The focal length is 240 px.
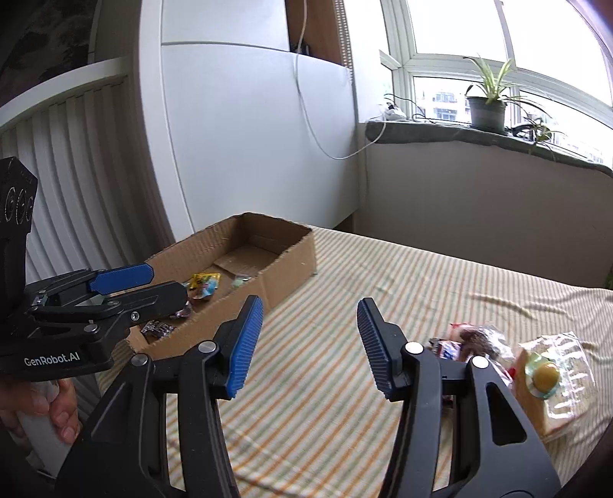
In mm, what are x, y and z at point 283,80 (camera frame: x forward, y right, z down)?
(424, -53, -352)

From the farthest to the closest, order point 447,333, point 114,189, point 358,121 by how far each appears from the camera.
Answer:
point 358,121 → point 114,189 → point 447,333

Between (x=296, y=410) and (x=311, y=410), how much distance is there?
1.3cm

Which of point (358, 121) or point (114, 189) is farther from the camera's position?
point (358, 121)

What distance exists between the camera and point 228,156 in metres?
0.380

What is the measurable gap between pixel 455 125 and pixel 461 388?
2.455ft

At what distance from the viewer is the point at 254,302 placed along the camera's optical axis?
0.364ft

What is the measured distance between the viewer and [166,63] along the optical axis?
22.7 cm

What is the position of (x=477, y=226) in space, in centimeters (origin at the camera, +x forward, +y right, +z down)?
(59.2, 52.2, -4.8)

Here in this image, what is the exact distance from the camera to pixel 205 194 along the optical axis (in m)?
0.362

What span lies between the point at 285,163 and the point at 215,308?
38.9 cm

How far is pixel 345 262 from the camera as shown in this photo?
1.117 feet

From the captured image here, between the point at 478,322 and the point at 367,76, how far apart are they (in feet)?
2.845

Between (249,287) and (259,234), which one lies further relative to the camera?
(259,234)

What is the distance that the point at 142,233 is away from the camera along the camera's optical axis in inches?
15.23

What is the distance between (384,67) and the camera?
0.973 meters

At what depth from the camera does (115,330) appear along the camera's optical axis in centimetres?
9.1

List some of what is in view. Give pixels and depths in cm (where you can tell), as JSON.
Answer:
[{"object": "white cabinet", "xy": [249, 134], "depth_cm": 40.3}, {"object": "potted plant", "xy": [486, 107], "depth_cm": 47.2}, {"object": "open cardboard box", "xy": [291, 260], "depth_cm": 26.7}, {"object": "striped sheet", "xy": [344, 364], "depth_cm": 19.6}, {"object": "round yellow sweet", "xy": [544, 373]}]
